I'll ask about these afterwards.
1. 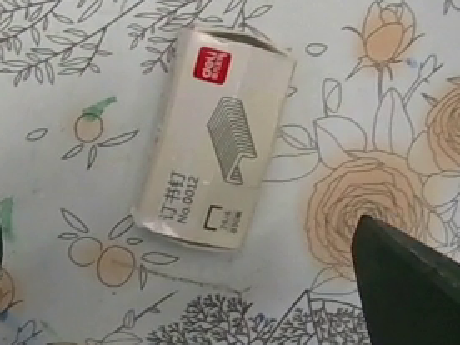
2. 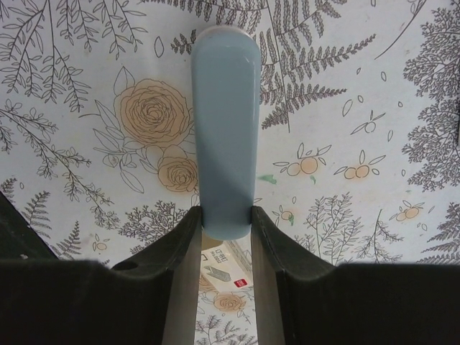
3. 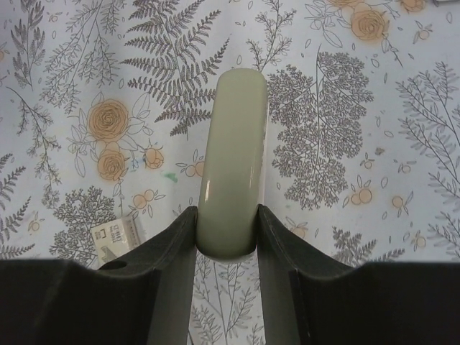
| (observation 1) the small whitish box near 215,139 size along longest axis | 59 mm. |
